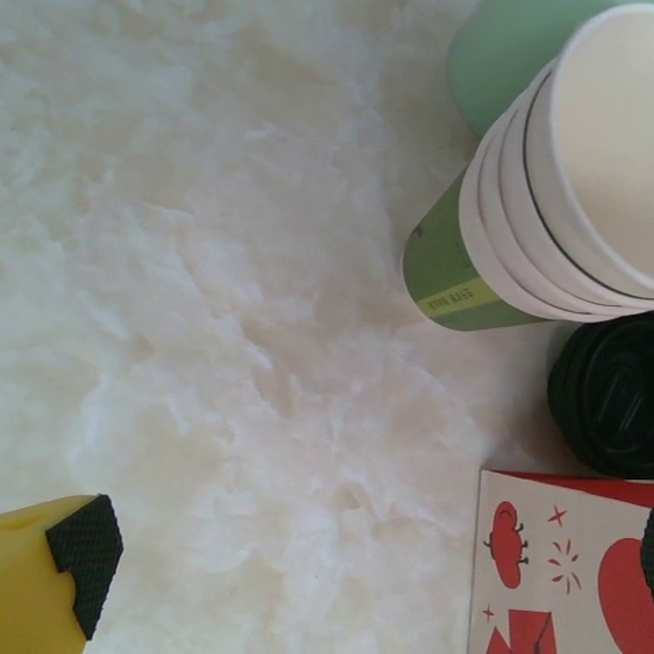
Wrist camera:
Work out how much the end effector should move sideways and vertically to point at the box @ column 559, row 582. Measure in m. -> Right: 0.072 meters and down: 0.113 meters
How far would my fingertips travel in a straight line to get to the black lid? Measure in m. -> ~0.248 meters
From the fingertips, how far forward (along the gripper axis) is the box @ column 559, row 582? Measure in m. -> ~0.079 meters
